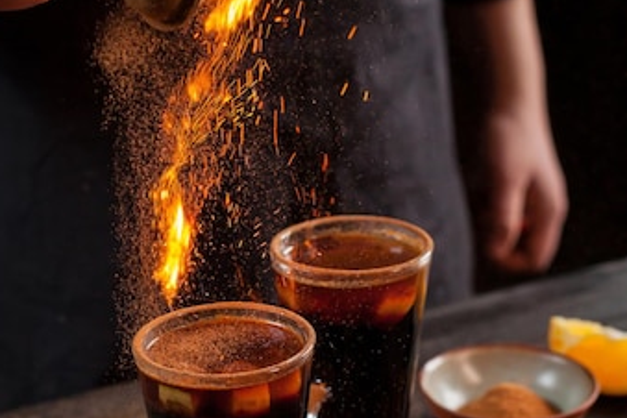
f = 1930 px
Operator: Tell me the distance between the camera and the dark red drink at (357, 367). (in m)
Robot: 0.886 meters
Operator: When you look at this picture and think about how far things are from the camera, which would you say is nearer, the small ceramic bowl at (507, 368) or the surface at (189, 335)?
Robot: the surface at (189, 335)
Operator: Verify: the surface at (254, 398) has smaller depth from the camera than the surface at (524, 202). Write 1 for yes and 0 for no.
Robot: 1
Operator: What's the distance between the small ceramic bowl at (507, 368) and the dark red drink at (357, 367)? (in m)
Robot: 0.155 meters
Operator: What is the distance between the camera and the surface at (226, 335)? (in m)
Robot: 0.841 meters
